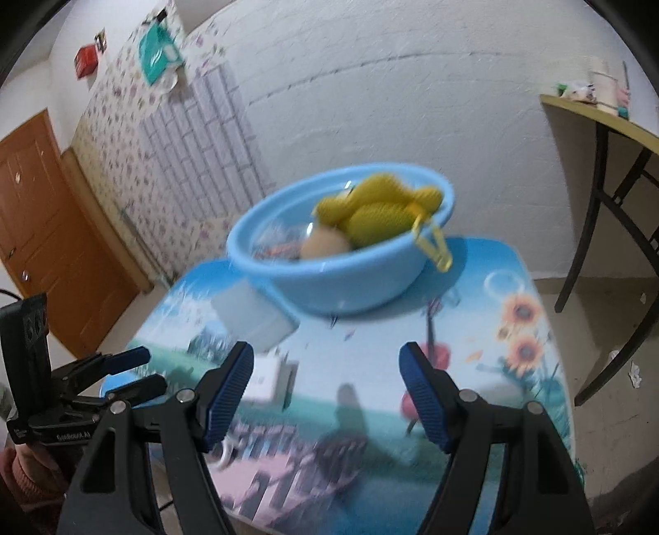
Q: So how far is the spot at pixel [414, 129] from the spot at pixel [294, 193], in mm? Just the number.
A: 458
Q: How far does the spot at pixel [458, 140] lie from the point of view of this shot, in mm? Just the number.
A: 553
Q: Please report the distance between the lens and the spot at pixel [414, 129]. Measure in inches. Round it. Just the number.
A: 23
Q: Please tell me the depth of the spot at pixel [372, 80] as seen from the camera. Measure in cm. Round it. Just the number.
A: 51
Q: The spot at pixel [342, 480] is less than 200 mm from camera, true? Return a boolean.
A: True
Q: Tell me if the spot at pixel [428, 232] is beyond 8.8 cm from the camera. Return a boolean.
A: True
